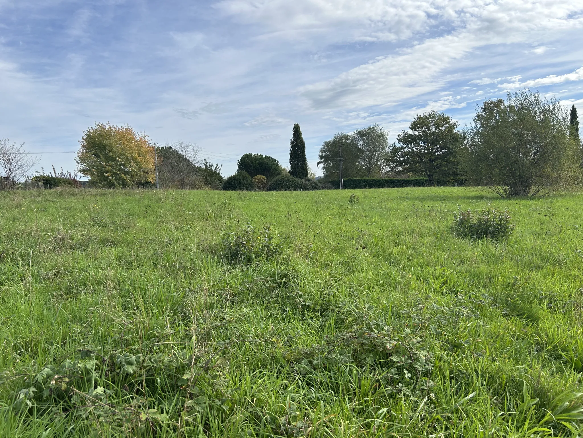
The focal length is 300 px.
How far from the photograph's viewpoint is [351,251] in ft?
15.9

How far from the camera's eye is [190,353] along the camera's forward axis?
2.07 m

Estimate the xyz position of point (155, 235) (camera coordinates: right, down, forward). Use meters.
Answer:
(-2.57, 0.31, 5.67)

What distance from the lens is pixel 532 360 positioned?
2234 millimetres

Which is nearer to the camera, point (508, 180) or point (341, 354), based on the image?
point (341, 354)

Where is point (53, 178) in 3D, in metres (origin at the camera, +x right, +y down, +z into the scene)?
(-19.84, -3.40, 24.94)

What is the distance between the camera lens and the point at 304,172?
4759 centimetres

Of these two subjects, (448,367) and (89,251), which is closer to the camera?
(448,367)

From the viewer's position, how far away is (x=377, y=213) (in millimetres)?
9203

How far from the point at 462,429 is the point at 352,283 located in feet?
6.37

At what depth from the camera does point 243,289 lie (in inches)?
131

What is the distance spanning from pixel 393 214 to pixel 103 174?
26.1m

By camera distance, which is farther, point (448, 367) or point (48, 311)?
point (48, 311)

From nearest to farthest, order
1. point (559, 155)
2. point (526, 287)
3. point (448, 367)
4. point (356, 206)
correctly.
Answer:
point (448, 367) < point (526, 287) < point (356, 206) < point (559, 155)

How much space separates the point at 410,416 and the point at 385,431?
8.1 inches

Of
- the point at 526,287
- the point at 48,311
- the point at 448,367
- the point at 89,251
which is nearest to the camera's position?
the point at 448,367

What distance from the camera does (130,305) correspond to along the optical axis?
2.91m

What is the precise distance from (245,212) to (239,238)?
16.2 feet

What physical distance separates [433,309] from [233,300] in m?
2.00

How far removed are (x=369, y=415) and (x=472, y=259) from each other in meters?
3.45

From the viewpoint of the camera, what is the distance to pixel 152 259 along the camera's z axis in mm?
4277

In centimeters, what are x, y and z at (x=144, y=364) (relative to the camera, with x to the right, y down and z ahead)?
(-96, 95, 195)

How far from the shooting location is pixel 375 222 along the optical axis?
25.3 feet
